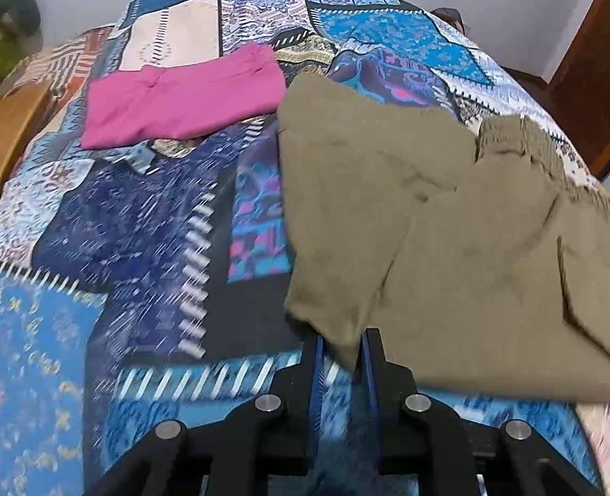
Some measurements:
Query: How far back from the lens is the patchwork bed cover seen at (91, 341)?
[A] 294 millimetres
[B] 183 millimetres
Result: [B]
Query: Which one is more distant from the lens: the spot at pixel (588, 157) or the pink garment seen at (181, 102)?
[A] the spot at pixel (588, 157)
[B] the pink garment seen at (181, 102)
Result: [A]
Query: 800 millimetres: is the spot at pixel (502, 59) farther than that from the camera?
[A] Yes
[B] No
Result: [A]
Query: The spot at pixel (147, 371) is how far from the camera?
[A] 255 millimetres
[B] 480 millimetres
[C] 136 millimetres
[D] 72 millimetres
Result: [C]
Query: Please report the distance between the lens and the spot at pixel (292, 190).
[A] 92 millimetres
[B] 156 millimetres
Result: [B]
